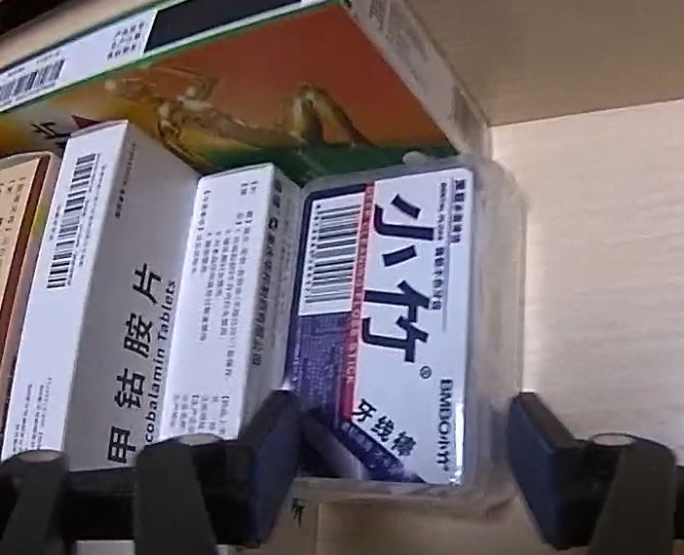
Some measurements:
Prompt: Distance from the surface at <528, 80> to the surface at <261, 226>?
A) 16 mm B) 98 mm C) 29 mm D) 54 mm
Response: B

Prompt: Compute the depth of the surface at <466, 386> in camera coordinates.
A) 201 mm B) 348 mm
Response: A

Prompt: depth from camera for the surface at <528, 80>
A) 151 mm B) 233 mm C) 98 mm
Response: B

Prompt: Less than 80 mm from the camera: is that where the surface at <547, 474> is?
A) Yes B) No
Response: B

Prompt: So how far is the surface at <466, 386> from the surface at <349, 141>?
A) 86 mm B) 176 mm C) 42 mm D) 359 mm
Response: A

